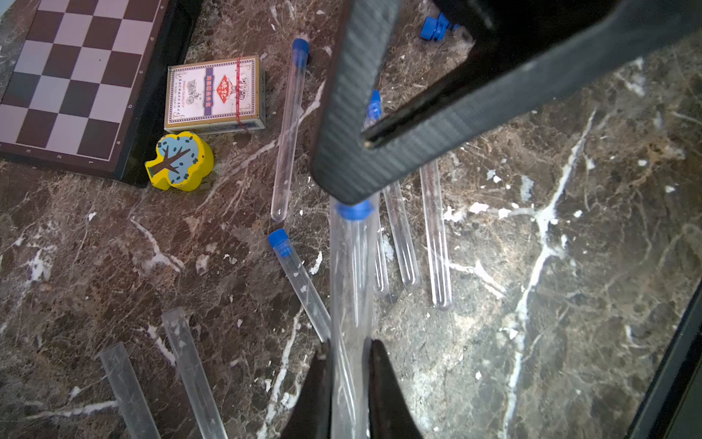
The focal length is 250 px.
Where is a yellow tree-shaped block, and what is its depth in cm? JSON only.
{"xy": [178, 161], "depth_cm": 22.0}
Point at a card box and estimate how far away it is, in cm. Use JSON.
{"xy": [214, 94], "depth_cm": 22.3}
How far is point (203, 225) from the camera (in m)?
0.224
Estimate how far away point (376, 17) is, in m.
0.047
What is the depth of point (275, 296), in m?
0.208
